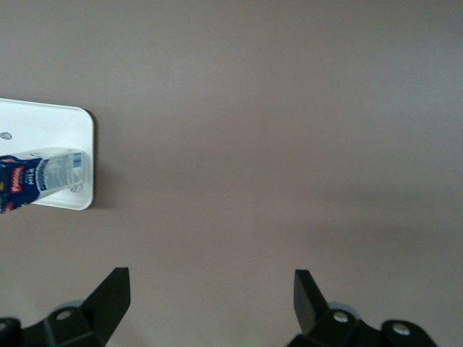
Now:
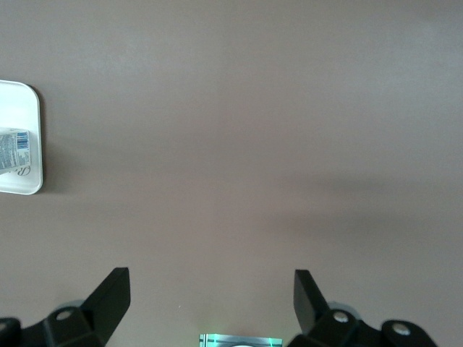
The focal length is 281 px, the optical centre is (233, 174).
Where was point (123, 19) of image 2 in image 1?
[172, 48]
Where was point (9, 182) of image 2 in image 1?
[64, 198]
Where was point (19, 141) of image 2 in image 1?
[74, 160]
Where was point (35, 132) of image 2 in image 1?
[89, 152]
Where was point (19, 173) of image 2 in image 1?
[72, 190]
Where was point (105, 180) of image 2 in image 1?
[150, 197]
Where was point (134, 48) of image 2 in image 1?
[181, 74]
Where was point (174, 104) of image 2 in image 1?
[217, 126]
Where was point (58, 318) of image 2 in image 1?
on the gripper
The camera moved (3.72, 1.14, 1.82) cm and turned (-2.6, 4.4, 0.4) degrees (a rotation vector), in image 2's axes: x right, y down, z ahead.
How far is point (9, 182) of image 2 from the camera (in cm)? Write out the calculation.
In image 1: (64, 198)
Lens distortion: small
With the camera's turn undone = (64, 198) rotated by (2.6, -4.4, -0.4) degrees = (34, 187)
Shift in x = 34 - 9 = 25 px
Pixels from centre = 34 - 233 = -199 px
Depth = (focal length * move right - pixels from centre * move ahead) / shift = (281 * 3.72 - (-199) * 1.82) / 25 = (1045.32 - (-362.18)) / 25 = 1407.5 / 25 = 56.3 cm
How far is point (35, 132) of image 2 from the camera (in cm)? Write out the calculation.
In image 1: (89, 152)
Lens distortion: small
With the camera's turn undone = (89, 152) rotated by (2.6, -4.4, -0.4) degrees = (60, 139)
Shift in x = 60 - 35 = 25 px
Pixels from centre = 60 - 233 = -173 px
Depth = (focal length * move right - pixels from centre * move ahead) / shift = (281 * 3.72 - (-173) * 1.82) / 25 = (1045.32 - (-314.86)) / 25 = 1360.18 / 25 = 54.4 cm
